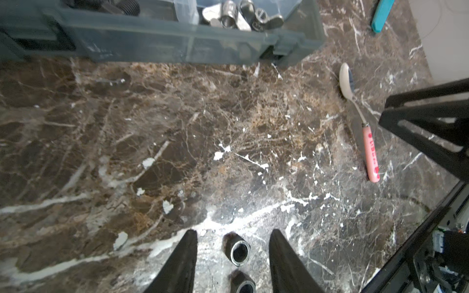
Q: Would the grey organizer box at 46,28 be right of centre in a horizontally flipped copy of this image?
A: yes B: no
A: A
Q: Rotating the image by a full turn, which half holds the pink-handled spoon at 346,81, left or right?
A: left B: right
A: B
